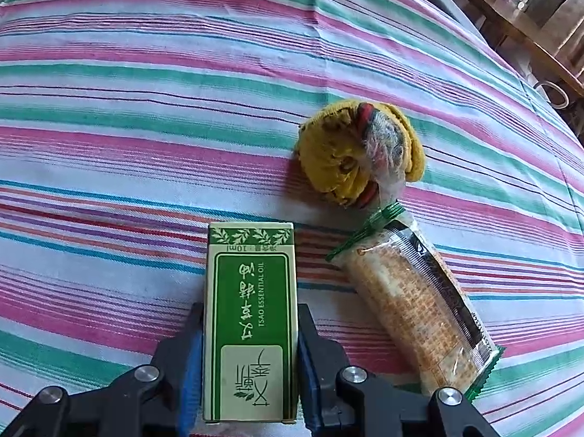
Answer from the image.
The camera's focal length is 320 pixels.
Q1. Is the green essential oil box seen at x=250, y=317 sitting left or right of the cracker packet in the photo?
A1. left

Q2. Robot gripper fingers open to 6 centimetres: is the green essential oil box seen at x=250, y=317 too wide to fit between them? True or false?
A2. false

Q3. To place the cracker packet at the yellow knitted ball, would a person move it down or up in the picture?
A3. up

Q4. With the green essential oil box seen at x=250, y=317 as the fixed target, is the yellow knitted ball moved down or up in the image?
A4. down

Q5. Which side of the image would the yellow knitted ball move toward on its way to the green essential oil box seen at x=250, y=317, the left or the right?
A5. left

